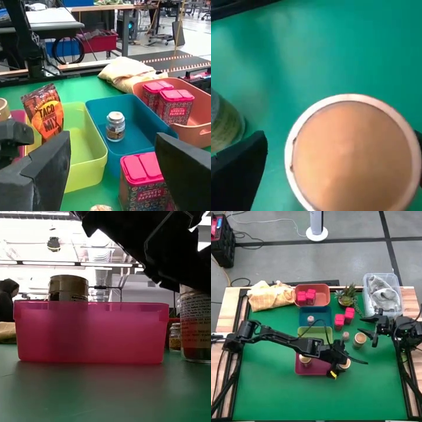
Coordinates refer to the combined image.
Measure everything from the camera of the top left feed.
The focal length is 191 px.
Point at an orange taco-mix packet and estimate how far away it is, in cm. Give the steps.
Pixel: (43, 114)
Endpoints: (29, 119), (61, 105)
Apparent size = √((61 - 29)² + (119 - 105)²) = 35 px
Physical size ≈ 6.7 cm
Depth = focal length · physical size / apparent size = 191 · 6.7 / 35 = 36.6 cm
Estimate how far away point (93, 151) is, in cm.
36.3
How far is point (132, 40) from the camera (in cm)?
394.8
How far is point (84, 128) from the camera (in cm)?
42.2
